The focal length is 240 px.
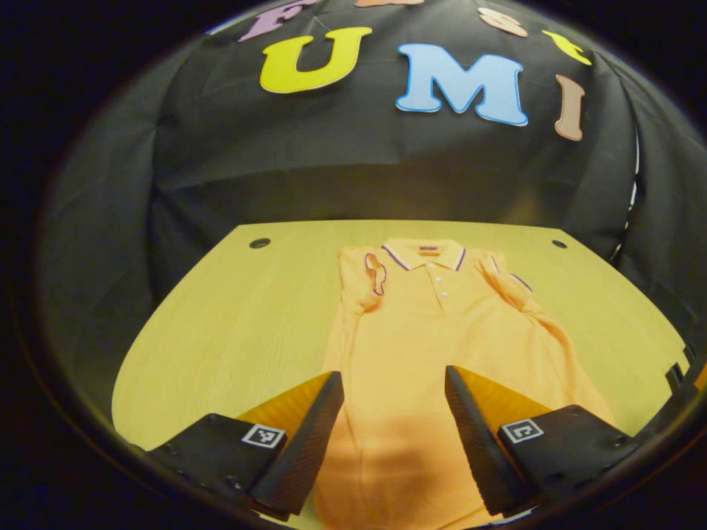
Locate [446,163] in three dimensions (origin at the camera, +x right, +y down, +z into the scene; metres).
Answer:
(0.249, -0.327, 0.568)

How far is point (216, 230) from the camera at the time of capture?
0.753 meters

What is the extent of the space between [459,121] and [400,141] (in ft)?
0.602

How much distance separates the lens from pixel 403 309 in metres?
0.344

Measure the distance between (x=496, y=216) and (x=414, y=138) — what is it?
0.375 metres

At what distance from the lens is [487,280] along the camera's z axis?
37.7 cm

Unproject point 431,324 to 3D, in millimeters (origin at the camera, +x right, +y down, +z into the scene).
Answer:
(107, 96, 308)

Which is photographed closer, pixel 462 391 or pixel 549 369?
pixel 462 391

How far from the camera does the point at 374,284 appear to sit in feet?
1.207

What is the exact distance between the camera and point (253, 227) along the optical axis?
696mm

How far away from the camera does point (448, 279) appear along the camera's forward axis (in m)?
0.399

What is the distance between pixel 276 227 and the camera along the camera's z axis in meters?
0.684

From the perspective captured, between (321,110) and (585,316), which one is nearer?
(585,316)

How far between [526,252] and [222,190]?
937 millimetres

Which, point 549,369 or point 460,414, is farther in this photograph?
point 549,369

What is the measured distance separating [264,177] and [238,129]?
0.705 feet

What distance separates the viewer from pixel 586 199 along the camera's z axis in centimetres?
52.4

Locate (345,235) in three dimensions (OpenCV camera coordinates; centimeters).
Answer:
(-2.1, -8.5, 60.3)

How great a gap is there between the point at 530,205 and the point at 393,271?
0.572 m

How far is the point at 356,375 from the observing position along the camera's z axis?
246 mm

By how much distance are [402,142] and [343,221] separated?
1.017 ft

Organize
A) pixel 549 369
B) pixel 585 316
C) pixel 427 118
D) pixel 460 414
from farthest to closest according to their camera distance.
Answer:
pixel 427 118, pixel 585 316, pixel 549 369, pixel 460 414

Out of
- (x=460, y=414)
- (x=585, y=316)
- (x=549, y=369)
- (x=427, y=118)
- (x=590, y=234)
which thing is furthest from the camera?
(x=590, y=234)
